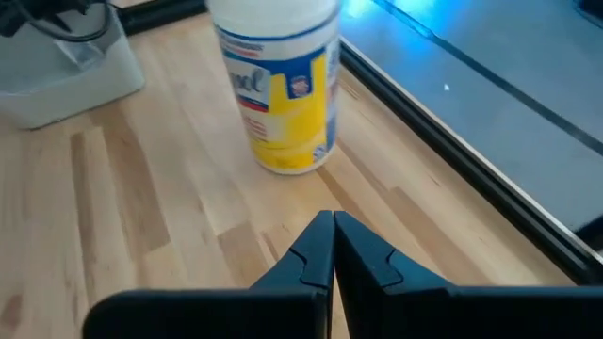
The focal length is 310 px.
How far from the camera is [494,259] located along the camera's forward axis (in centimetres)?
29.6

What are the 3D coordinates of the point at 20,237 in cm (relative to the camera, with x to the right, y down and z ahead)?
(-31.7, 7.5, 33.3)

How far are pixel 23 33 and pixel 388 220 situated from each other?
0.581 m

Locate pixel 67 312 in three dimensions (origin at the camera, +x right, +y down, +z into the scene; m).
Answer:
(-0.227, 0.135, 0.286)

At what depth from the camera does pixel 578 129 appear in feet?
5.063

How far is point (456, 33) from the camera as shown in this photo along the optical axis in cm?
207.7

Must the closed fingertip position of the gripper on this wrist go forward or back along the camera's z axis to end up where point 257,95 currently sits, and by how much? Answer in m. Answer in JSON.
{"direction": "forward", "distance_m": 0.157}

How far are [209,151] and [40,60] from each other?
0.340 metres

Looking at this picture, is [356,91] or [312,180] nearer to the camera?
[312,180]

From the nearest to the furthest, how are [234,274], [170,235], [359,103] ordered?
[234,274], [170,235], [359,103]

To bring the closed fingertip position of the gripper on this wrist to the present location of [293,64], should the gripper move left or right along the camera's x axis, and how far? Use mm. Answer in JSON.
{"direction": "left", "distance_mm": 21}

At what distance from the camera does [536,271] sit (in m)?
0.287

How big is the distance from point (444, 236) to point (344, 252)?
10.54 inches

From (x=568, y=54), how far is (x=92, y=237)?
2563 mm

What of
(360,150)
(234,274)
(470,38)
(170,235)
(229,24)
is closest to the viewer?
(229,24)

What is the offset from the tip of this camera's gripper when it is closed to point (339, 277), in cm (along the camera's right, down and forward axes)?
(-0.1, 1.4, -1.7)

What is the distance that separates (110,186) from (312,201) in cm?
24.6

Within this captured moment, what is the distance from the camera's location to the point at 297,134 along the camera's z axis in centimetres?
30.5

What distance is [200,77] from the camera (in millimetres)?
485

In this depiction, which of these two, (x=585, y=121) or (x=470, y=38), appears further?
(x=470, y=38)

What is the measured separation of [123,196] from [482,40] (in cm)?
234.3

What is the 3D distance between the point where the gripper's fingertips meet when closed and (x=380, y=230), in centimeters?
22.6

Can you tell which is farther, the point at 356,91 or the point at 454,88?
the point at 454,88

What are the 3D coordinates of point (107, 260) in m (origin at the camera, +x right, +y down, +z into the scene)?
(-0.207, 0.094, 0.314)

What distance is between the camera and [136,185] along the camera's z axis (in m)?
0.367

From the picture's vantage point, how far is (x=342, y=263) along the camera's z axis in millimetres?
86

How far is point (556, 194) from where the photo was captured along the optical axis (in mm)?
1336
